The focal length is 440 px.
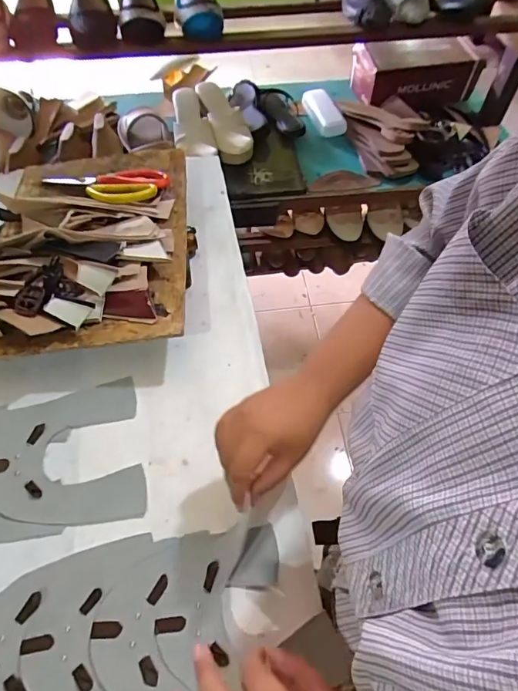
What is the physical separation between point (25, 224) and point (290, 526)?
514mm

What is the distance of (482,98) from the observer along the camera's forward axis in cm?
107.5

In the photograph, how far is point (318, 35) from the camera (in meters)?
0.770

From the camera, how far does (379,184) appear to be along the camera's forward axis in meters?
0.941

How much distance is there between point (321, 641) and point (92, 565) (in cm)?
21.9

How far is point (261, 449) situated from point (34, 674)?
0.270m

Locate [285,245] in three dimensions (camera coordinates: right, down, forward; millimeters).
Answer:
(71, -269, 1161)

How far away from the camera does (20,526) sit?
440 millimetres

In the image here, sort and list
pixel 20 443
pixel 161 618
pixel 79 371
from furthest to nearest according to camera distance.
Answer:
pixel 79 371, pixel 20 443, pixel 161 618

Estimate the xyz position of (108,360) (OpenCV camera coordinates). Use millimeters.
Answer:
(-184, 17, 535)

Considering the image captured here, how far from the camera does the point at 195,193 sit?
2.270ft

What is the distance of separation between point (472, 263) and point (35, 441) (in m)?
0.464

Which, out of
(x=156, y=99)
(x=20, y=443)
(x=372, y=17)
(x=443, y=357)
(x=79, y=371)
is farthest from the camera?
(x=156, y=99)

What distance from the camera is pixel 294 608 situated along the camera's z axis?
1.322 ft

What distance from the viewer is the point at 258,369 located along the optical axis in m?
0.525

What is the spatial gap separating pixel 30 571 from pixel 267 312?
1.182 metres

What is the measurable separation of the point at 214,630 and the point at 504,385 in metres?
0.340

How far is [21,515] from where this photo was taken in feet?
1.457

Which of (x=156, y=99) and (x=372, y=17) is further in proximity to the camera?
(x=156, y=99)

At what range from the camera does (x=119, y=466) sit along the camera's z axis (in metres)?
0.472

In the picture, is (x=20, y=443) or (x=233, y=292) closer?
(x=20, y=443)

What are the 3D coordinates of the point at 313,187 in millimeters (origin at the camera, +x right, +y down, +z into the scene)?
(117, -341, 923)

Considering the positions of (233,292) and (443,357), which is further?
(233,292)
